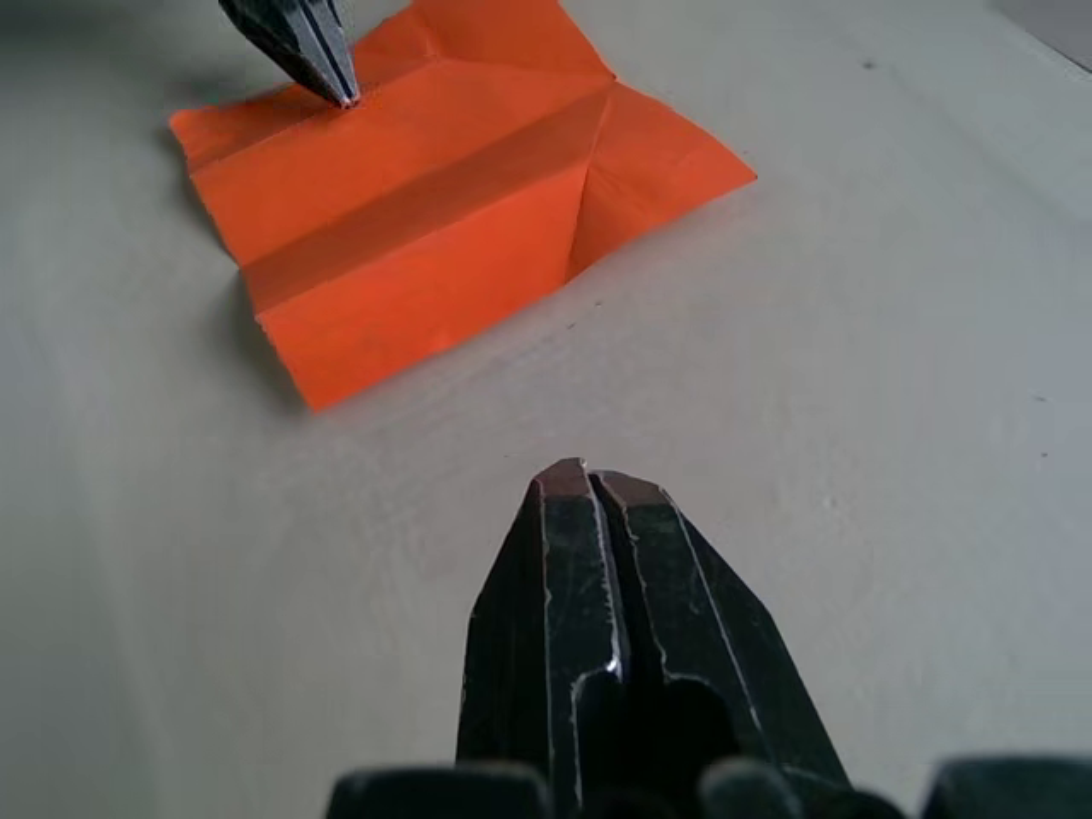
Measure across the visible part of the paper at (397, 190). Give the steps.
Actual size: about 13.6 cm
Opposite edges: (241, 265), (622, 84)
Size in pixels = sqrt((622 - 241)^2 + (265 - 84)^2) = 422 px
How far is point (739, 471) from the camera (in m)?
0.17
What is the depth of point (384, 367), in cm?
17.8
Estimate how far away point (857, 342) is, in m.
0.18
